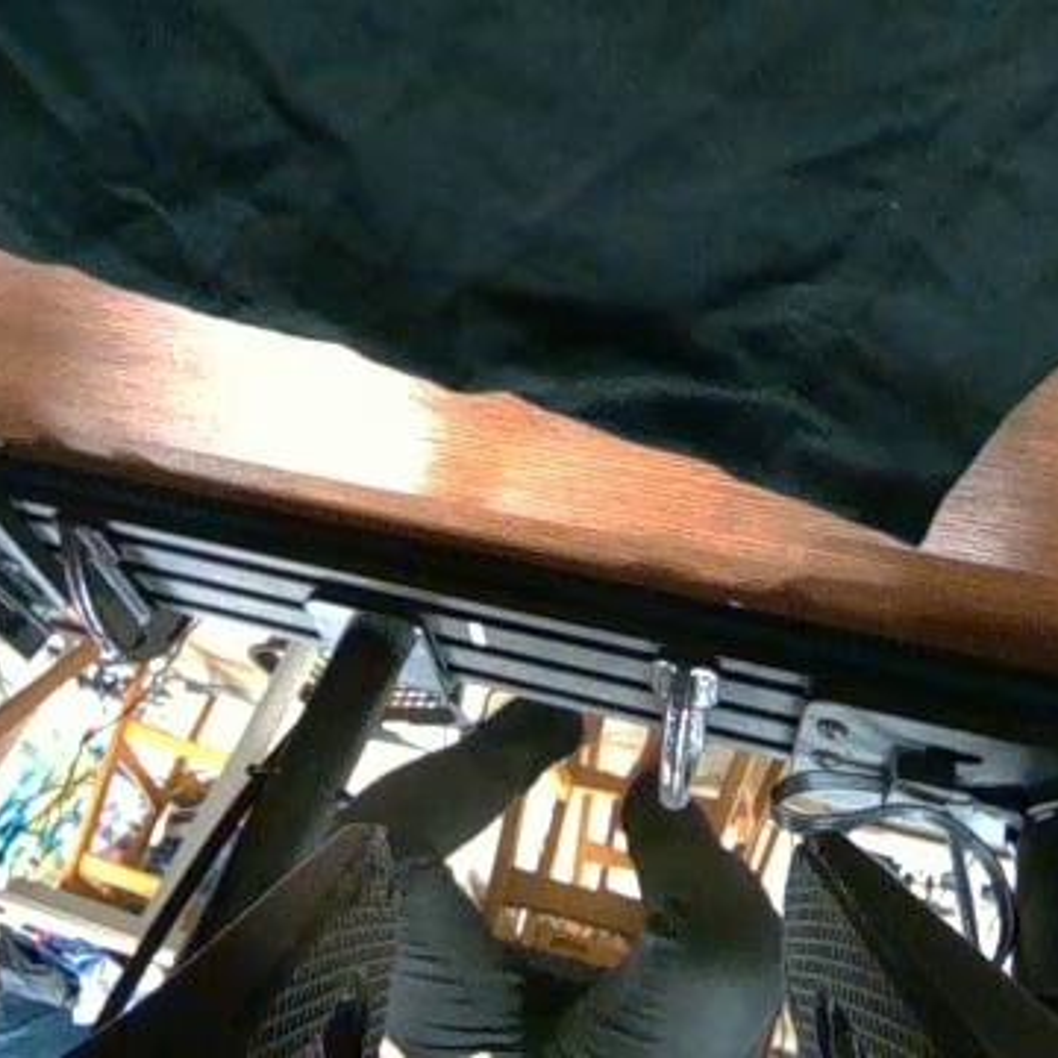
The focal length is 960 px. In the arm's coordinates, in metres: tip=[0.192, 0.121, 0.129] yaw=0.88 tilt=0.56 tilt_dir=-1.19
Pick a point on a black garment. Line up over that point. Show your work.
Black garment: at (756, 224)
Spot straight below the gripper: (807, 145)
Gap right in the picture ≈ -0.007 m
Gap up in the picture ≈ -0.018 m
Picture right, in the arm's axes = (cos(yaw), sin(yaw)) = (cos(0.88), sin(0.88)) = (0.637, 0.771)
Picture up, in the arm's axes = (-sin(yaw), cos(yaw)) = (-0.771, 0.637)
Move = gap right × picture right + gap up × picture up = -0.007 × (0.637, 0.771) + (-0.018) × (-0.771, 0.637) = (0.009, -0.017) m
New position = tip + move = (0.192, 0.121) + (0.009, -0.017) = (0.201, 0.104) m
Length of the move = √(0.009² + (-0.017)²) = 0.019 m
Lined up already (within 0.02 m)? 0.019 < 0.02, so yes
